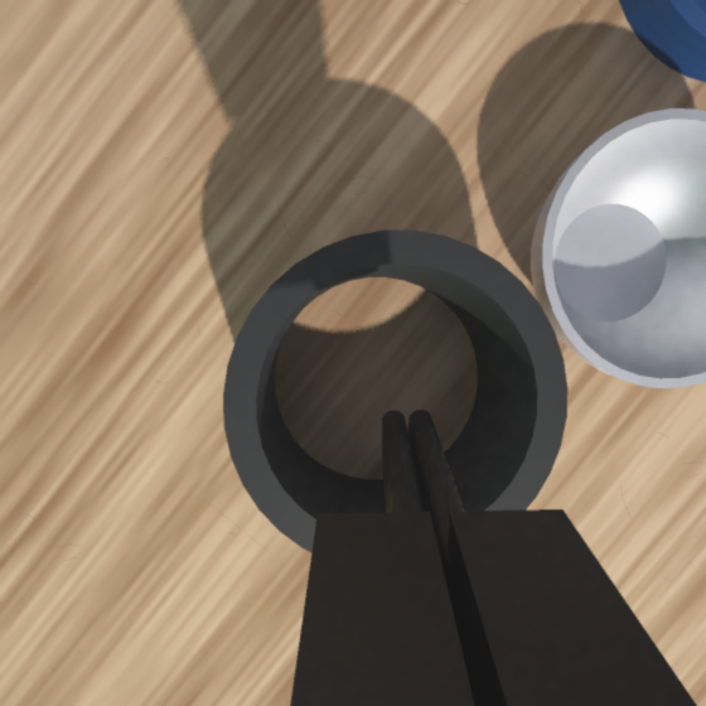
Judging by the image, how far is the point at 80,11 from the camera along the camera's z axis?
0.496 feet

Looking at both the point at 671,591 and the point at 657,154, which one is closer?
the point at 657,154

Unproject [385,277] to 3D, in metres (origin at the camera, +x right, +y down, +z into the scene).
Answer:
(0.012, -0.027, 0.166)

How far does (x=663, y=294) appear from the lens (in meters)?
0.168

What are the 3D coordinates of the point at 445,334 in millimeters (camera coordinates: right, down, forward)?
(35, -7, 169)

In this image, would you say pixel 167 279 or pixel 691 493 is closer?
pixel 167 279

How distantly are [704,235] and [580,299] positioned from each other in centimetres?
4.6

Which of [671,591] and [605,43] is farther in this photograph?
[671,591]

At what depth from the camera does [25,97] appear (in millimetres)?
152

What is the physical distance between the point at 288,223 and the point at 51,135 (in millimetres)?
84

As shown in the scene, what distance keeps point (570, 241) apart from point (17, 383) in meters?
0.204

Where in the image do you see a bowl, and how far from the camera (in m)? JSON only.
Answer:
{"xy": [630, 251], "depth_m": 0.167}

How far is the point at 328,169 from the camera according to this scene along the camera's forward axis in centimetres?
16.1

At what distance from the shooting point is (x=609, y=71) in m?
0.165

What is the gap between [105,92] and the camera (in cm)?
15.4

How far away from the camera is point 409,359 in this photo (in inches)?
6.66

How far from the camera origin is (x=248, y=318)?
0.117 meters
